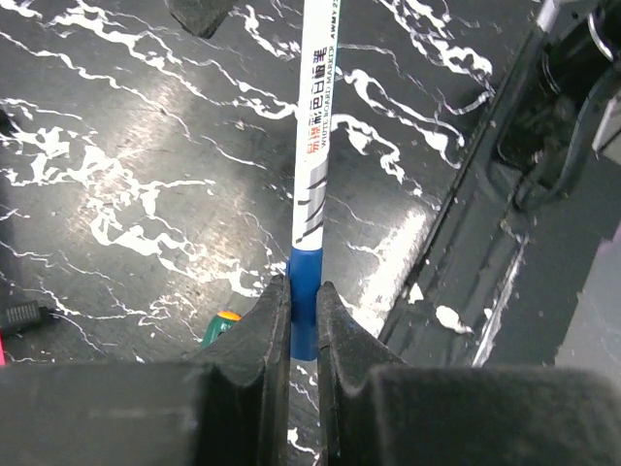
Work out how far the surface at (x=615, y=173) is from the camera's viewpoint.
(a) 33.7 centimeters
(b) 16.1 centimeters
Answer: a
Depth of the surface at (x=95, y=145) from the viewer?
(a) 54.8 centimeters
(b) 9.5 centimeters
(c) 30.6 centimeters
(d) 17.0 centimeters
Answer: c
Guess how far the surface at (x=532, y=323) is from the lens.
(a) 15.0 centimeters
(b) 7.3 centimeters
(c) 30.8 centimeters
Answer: c
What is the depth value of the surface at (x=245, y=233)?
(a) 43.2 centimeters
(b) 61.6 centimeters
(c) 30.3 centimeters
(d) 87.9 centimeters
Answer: c
